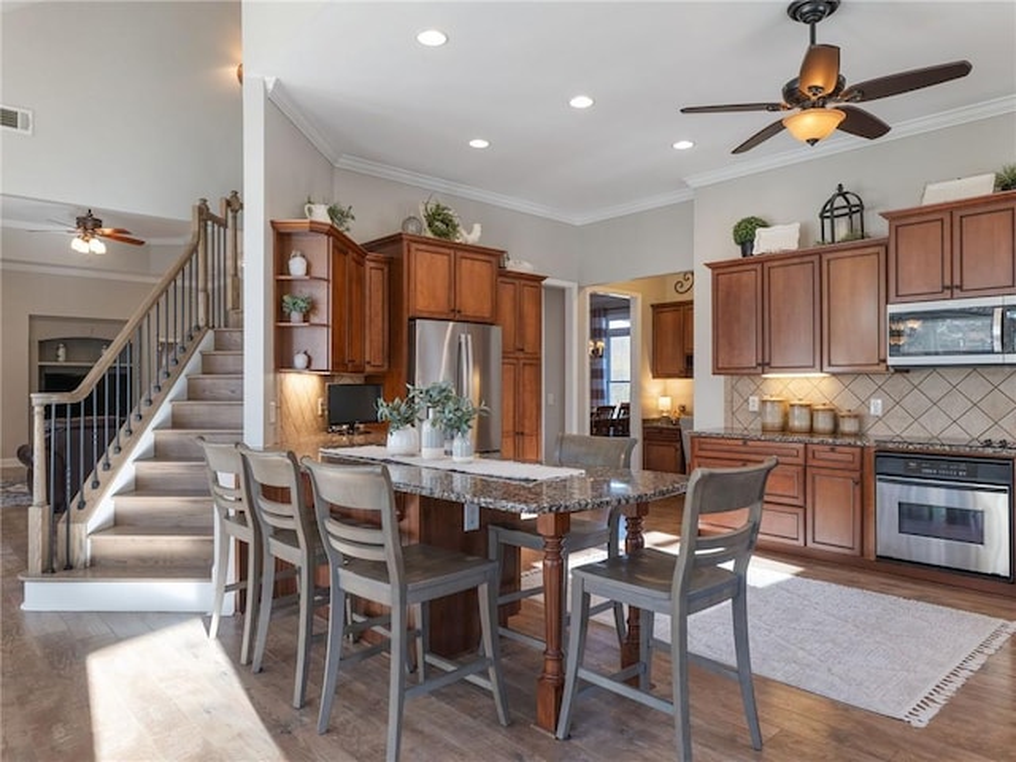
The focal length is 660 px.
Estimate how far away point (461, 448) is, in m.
3.02
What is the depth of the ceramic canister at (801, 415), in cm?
510.9
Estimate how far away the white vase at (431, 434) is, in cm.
310.7
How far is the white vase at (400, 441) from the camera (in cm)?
329.5
